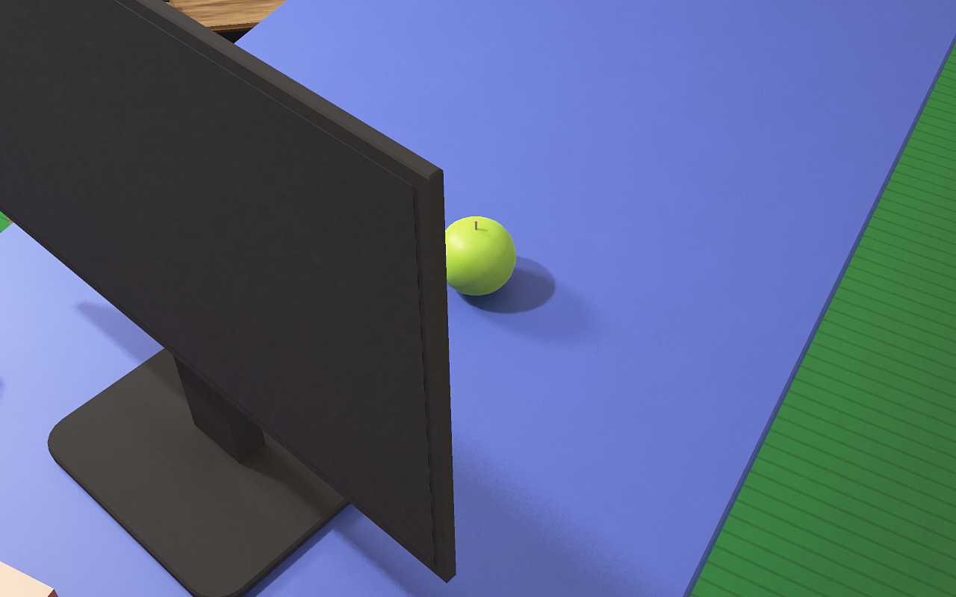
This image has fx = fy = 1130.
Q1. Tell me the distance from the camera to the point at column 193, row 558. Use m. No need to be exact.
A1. 0.80

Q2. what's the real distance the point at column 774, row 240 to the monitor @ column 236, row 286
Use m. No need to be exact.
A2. 0.57

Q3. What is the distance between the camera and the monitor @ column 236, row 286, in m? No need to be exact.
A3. 0.63

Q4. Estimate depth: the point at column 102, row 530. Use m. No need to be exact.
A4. 0.82

